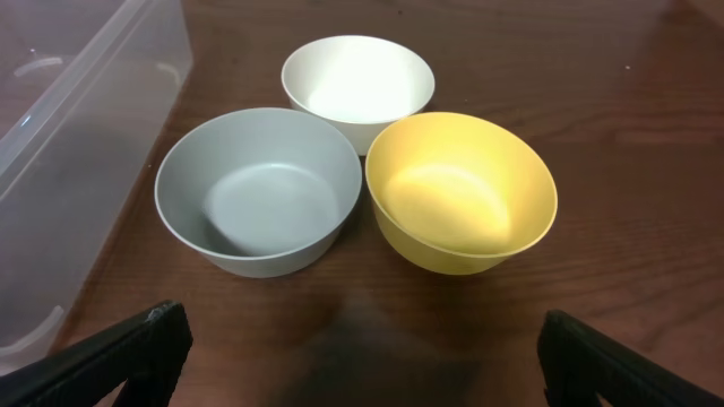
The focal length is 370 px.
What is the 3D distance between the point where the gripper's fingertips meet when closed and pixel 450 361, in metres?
0.133

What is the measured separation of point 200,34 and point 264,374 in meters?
0.367

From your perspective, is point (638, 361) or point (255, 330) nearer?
point (638, 361)

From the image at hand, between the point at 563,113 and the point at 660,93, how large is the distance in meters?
0.128

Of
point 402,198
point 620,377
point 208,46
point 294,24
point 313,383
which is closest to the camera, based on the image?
point 620,377

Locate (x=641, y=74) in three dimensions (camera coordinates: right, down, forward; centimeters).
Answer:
(31.6, -14.3, 40.6)

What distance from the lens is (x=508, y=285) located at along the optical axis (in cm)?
23.6

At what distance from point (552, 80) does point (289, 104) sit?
0.908ft

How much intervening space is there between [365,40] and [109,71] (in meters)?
0.197

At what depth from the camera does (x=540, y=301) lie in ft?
0.754

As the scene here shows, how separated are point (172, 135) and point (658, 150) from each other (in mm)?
425

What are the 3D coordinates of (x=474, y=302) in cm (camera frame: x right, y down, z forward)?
(7.2, 6.2, 22.7)

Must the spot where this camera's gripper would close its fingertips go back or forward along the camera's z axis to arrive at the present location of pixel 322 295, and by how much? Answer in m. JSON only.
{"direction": "forward", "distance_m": 0.129}

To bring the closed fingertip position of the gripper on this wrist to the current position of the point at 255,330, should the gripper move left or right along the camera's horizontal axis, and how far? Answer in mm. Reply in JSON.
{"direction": "left", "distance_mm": 59}

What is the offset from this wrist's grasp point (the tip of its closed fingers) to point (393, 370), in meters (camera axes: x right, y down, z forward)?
(0.019, 0.057, 0.105)

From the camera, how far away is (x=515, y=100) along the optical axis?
1.183 feet

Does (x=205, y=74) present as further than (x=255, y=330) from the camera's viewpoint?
Yes

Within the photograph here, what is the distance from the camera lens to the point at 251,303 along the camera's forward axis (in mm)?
219

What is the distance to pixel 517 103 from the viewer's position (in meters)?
0.357

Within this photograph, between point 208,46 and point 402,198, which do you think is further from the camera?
point 208,46

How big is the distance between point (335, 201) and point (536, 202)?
0.441 ft

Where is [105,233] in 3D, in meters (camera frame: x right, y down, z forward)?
(-0.166, 0.021, 0.239)

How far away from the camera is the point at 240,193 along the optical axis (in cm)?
26.7

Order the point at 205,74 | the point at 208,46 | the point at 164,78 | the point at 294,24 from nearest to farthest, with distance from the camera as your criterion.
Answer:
the point at 164,78 → the point at 205,74 → the point at 208,46 → the point at 294,24

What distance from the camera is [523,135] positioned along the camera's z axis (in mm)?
328

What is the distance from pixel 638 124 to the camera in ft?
1.141

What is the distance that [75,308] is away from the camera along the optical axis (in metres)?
0.210
